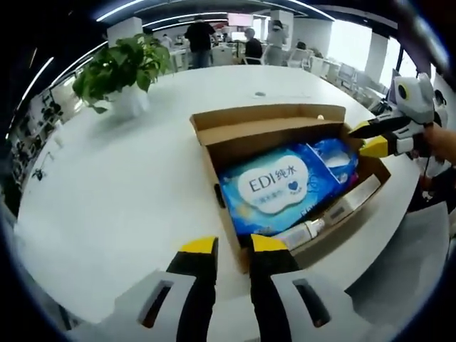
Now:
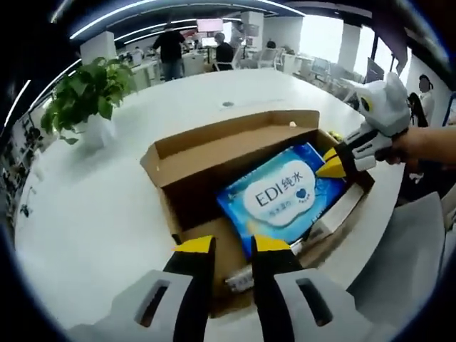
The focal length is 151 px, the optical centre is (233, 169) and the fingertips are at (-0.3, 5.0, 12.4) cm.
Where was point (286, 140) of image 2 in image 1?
[315, 127]
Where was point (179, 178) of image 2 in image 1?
[222, 140]
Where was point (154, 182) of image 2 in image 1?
[199, 140]
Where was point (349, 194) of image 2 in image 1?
[364, 185]
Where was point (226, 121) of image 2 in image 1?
[262, 106]
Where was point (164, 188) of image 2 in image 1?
[208, 147]
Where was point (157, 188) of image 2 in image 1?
[202, 146]
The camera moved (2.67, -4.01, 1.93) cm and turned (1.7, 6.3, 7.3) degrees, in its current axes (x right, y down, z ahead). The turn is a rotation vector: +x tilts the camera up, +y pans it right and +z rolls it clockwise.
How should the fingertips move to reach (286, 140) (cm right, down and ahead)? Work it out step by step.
In image 1: (315, 127)
Lens distortion: too large to triangulate
Depth ≈ 22.7 cm
Right of the camera ≈ 8.5 cm
Down from the camera ≈ -4.6 cm
Offset = (right, down, depth) - fingertips = (8.5, -4.6, 22.7) - (-0.3, 5.0, 12.4) = (8.8, -9.6, 10.3) cm
Between the fingers? no
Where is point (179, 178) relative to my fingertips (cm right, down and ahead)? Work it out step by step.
In image 1: (222, 140)
Lens distortion: small
Corrected for the turn = (222, 140) rotated by (-1.7, -6.3, -7.3) degrees = (202, 147)
Disparity in y = 147 - 178 = -31 px
Pixels from centre = 147 - 169 = -22 px
Depth = (focal length · move down - pixels from centre · move ahead) / disparity = (151 · (-4.01) - (-22) · 1.93) / (-31) = (-605.51 - (-42.46)) / (-31) = -563.05 / (-31) = 18.2 cm
Right of the camera ≈ -6.8 cm
Down from the camera ≈ 1.1 cm
Offset = (right, down, depth) - fingertips = (-6.8, 1.1, 18.2) - (-0.3, 5.0, 12.4) = (-6.5, -3.9, 5.8) cm
Between the fingers? no
